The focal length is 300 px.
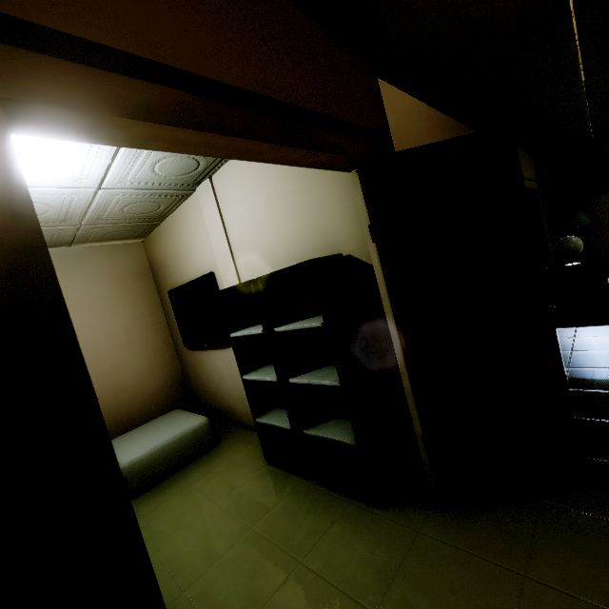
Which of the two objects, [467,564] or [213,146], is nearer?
[213,146]

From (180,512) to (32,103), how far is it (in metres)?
2.86

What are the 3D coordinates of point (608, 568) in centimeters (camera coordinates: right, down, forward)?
(133, 116, 134)

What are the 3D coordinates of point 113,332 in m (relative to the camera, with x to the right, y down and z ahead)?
(-2.64, 0.39, 4.21)

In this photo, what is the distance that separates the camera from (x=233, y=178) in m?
2.78

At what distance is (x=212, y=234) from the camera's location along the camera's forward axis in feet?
10.5

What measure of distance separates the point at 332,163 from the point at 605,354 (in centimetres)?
365

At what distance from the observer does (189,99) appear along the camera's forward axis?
971mm

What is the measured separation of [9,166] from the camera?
2.13 feet

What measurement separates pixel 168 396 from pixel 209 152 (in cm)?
431

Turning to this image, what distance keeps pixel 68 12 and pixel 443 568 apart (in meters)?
2.52

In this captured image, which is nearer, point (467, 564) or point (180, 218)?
point (467, 564)

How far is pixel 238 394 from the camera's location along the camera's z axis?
3.68m

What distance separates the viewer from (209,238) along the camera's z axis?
130 inches

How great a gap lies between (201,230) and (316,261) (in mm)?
1983

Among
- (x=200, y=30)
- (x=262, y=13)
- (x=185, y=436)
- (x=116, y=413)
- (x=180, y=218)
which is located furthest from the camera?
(x=116, y=413)

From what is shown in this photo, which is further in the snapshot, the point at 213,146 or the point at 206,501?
the point at 206,501

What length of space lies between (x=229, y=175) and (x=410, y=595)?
3.14 metres

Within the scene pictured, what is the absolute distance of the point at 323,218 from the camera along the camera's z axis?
220cm

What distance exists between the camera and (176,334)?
4559 millimetres

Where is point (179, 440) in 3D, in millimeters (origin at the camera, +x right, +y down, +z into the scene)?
(-1319, 1430, 3211)

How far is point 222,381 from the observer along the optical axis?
3893 mm

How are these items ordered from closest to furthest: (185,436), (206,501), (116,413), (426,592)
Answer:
1. (426,592)
2. (206,501)
3. (185,436)
4. (116,413)
